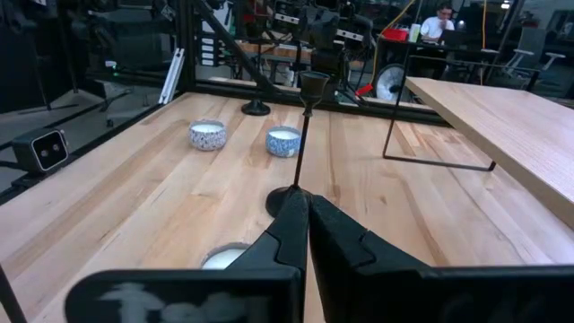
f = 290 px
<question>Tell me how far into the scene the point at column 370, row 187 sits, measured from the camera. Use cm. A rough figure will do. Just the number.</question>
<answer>45</answer>
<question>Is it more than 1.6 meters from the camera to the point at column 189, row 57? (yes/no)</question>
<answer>no</answer>
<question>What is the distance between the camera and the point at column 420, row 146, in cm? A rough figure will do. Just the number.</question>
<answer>60</answer>
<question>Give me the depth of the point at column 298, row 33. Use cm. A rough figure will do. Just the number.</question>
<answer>57</answer>
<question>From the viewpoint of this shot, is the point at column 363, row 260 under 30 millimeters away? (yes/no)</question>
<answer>no</answer>
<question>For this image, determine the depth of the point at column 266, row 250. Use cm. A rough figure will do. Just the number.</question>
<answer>6</answer>
